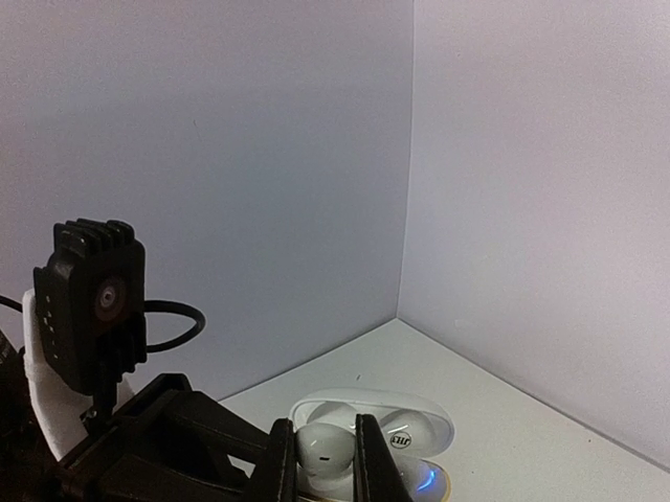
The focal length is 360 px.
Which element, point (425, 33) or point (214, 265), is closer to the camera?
point (214, 265)

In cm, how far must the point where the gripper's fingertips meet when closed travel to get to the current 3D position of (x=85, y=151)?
39.9

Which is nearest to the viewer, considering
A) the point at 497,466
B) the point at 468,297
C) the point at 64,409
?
the point at 64,409

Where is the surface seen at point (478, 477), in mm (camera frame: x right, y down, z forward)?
(216, 322, 414)

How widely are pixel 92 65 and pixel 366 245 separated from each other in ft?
1.747

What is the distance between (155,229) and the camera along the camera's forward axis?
0.418 meters

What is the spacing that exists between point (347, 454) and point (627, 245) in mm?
522

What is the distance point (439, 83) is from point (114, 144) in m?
0.523

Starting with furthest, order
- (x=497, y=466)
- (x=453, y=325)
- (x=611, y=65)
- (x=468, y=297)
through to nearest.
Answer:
1. (x=453, y=325)
2. (x=468, y=297)
3. (x=497, y=466)
4. (x=611, y=65)

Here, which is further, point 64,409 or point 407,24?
point 407,24

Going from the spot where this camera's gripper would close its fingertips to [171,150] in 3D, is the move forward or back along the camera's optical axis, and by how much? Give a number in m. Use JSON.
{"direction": "forward", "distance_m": 0.305}

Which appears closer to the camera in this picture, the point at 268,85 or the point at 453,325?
the point at 268,85

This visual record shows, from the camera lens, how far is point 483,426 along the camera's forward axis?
19.77 inches

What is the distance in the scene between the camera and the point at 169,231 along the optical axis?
43.0 centimetres

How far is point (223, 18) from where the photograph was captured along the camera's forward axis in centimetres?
37.4

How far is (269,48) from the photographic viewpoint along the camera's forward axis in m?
0.428

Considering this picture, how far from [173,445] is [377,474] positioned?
98 mm

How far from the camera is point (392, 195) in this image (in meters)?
0.671

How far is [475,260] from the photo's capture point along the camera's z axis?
616 mm

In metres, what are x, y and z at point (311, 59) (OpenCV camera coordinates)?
(-0.024, -0.280, 0.472)

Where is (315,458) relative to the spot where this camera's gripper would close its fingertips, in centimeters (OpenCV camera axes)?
(-0.3, 0.4, -0.6)

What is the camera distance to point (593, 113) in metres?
0.383

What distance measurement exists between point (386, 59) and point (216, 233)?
40.8cm

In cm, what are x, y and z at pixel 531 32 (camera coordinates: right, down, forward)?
(30.5, -32.9, 41.2)

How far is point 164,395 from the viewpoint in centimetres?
14.1

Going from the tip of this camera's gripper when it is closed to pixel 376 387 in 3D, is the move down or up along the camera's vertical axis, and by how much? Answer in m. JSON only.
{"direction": "down", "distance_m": 0.187}

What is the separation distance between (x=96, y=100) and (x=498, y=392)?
29.51 inches
